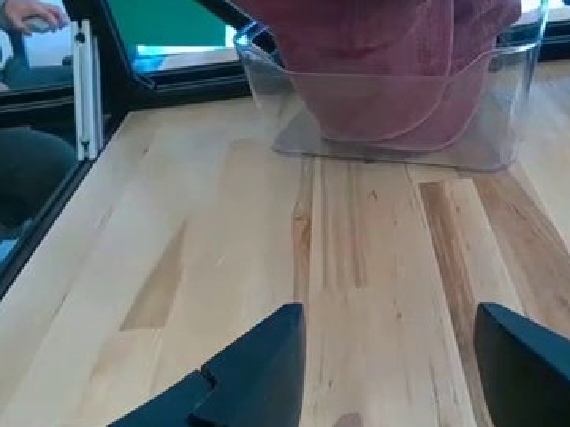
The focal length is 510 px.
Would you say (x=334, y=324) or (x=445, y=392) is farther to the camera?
(x=334, y=324)

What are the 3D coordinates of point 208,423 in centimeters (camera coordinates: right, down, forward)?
(-0.9, 2.4, 5.9)

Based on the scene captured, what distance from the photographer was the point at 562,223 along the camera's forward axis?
34.6cm

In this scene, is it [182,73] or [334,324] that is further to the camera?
[182,73]

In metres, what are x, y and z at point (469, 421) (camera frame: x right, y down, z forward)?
(0.093, 0.105, 0.245)

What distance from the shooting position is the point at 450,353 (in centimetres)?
27.9

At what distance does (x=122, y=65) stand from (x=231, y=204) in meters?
0.272

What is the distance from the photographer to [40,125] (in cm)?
67.7

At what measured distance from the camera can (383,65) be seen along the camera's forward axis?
1.328 feet

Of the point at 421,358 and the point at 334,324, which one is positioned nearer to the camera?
the point at 421,358

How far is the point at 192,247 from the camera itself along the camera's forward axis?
1.335 ft

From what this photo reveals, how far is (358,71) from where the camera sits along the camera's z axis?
41.7 cm

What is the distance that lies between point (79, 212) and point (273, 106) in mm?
195

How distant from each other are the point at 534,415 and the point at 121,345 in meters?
0.303

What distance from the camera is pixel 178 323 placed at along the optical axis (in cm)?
34.3

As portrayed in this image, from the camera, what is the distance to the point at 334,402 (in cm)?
27.1

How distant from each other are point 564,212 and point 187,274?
27.9 cm

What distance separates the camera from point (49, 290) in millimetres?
396

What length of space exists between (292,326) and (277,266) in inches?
11.06

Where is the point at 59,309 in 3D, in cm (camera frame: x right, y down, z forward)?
(-15.7, 6.8, 37.8)

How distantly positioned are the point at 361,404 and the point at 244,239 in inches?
6.81

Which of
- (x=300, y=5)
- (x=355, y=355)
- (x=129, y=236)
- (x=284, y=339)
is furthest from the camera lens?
(x=129, y=236)

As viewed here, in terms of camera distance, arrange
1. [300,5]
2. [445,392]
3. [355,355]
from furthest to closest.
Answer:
1. [300,5]
2. [355,355]
3. [445,392]
